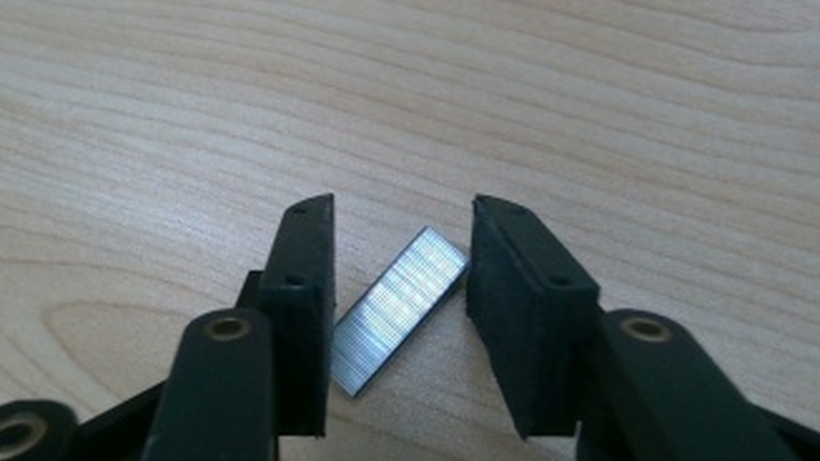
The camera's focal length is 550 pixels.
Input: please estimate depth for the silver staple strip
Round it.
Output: 11 cm
